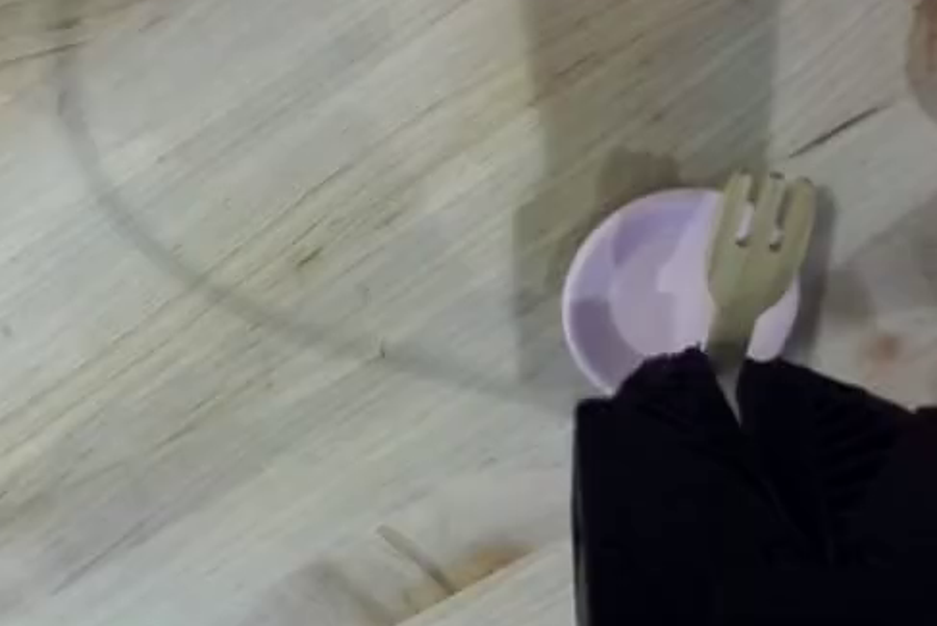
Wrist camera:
Would the small wooden fork @ x=759, y=245 make it through a 4cm-wide passage?
yes

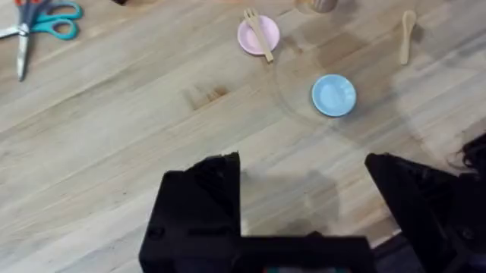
Would the blue plate @ x=332, y=89 make it through a 4cm-wide passage?
no

